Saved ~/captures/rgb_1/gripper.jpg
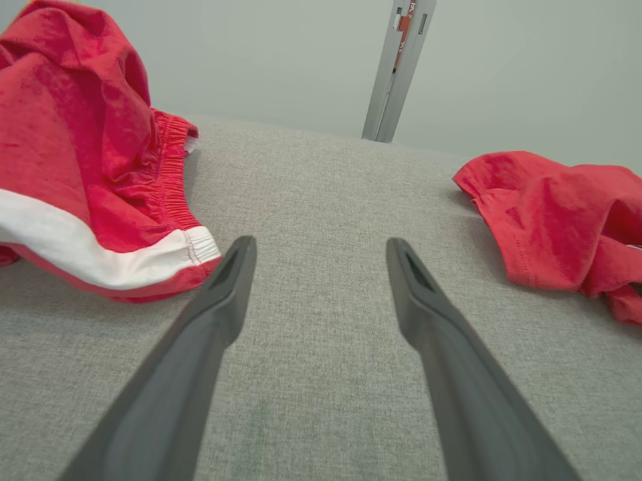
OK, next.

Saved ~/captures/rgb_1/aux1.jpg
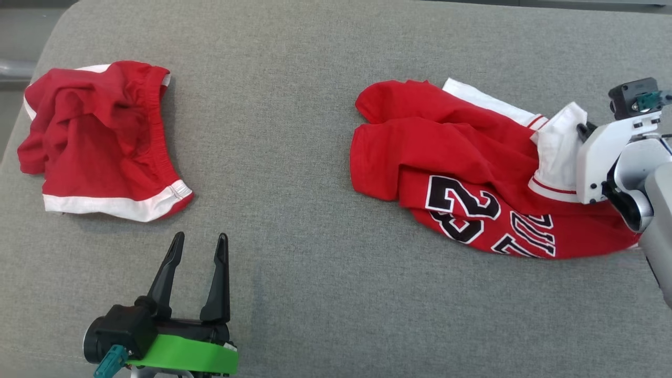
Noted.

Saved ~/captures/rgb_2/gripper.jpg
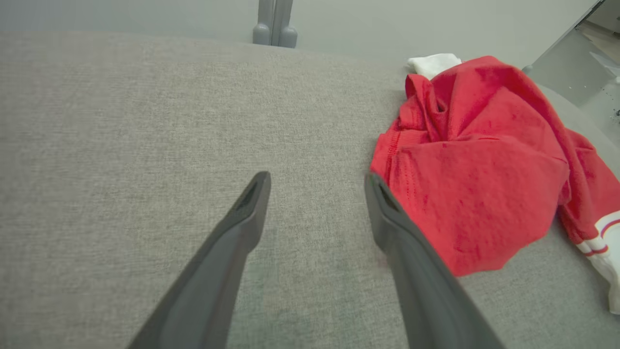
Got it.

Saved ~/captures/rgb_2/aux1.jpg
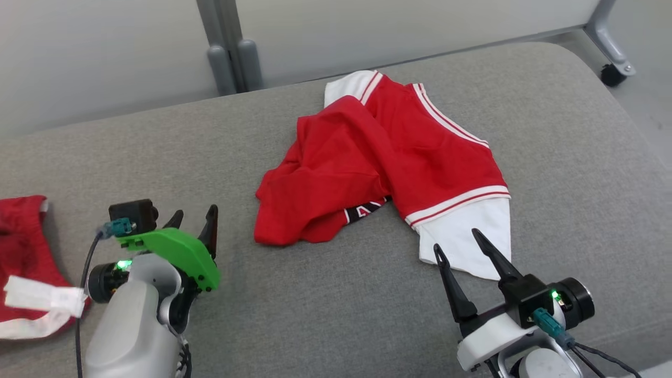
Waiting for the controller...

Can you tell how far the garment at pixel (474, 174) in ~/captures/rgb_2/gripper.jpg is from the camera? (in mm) 153
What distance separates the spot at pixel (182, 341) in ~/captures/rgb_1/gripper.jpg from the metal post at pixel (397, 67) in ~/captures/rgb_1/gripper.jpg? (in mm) 728
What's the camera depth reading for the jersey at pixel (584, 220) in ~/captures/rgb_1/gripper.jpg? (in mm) 216
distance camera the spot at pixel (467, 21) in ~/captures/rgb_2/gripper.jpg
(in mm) 656
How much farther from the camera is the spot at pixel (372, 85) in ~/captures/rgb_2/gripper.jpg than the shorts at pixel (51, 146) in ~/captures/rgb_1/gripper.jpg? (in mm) 132
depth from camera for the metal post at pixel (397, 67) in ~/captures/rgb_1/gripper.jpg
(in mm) 662
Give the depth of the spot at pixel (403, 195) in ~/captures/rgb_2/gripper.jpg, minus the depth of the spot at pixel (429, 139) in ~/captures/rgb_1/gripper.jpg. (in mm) -599
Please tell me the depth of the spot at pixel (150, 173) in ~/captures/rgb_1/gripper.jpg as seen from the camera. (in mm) 211
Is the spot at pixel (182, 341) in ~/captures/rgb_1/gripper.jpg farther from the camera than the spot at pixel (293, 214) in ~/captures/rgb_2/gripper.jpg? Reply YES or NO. NO.
